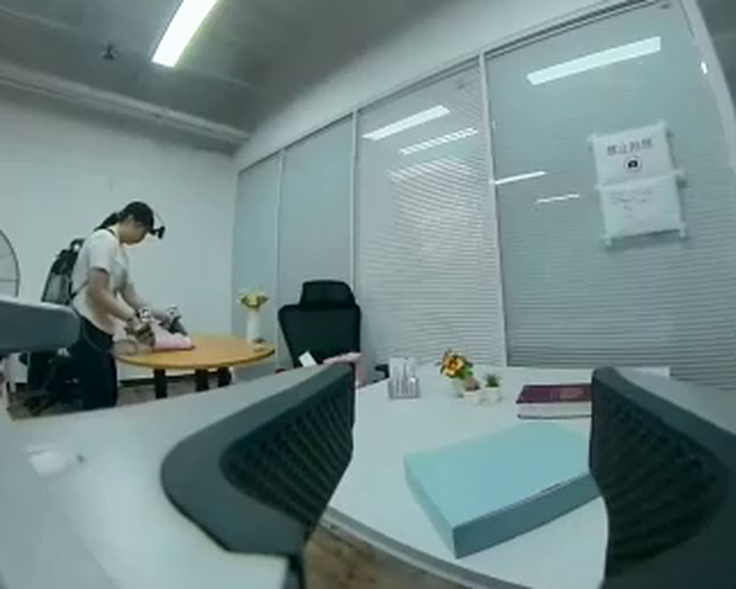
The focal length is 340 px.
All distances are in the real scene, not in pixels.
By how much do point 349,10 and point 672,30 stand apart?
101.78 inches

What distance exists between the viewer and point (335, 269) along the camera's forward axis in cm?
253.2

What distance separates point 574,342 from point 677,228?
649 mm

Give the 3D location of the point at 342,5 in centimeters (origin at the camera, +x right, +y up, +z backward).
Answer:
(-38.5, 248.0, -247.4)

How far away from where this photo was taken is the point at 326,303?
214.0cm

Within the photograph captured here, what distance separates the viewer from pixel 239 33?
2.913 metres

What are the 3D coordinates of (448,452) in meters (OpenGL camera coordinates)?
(0.138, -0.306, -0.656)

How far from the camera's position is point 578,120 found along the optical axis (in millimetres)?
1190

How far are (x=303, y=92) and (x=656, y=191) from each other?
2955 millimetres

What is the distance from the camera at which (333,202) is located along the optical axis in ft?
8.297

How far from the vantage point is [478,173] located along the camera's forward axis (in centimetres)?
161.0

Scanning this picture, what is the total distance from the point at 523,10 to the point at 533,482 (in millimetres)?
2023

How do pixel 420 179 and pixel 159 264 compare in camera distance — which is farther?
pixel 159 264

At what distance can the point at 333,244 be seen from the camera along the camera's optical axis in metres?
2.542

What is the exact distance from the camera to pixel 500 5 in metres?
1.391

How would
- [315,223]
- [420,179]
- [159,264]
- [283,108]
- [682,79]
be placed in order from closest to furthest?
[682,79]
[420,179]
[315,223]
[283,108]
[159,264]

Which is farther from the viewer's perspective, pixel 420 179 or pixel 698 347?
pixel 420 179
